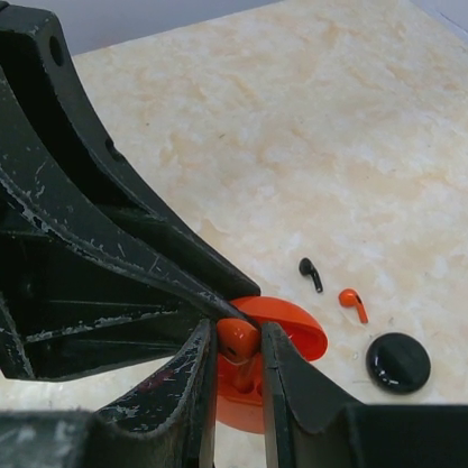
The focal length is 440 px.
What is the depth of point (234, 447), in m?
0.313
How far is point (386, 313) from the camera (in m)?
0.374
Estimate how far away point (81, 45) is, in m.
0.569
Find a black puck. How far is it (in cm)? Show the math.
Position in the image: (396, 359)
Opposite edges: (366, 363), (430, 363)
Apparent size = 430 - 366 = 64 px
Physical size: about 4.8 cm
Distance from the camera = focal length * physical size / apparent size = 440 * 4.8 / 64 = 33.0 cm
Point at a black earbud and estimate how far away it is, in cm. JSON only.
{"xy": [306, 268], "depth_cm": 38.3}
